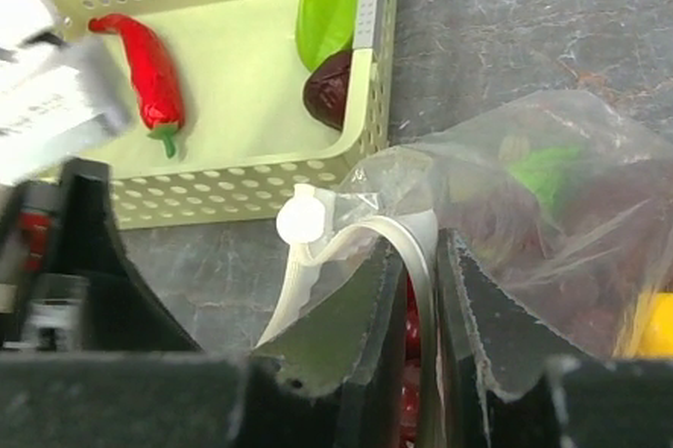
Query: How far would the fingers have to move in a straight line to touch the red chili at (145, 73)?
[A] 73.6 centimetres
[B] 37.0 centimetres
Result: B
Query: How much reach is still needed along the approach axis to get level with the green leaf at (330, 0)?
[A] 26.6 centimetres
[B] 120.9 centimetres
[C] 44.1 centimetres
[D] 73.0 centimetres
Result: A
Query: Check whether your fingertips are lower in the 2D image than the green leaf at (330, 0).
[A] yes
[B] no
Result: A
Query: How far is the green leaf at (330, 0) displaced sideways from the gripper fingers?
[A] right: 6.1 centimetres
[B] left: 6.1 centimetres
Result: B
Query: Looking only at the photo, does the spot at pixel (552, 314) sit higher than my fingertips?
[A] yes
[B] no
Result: B
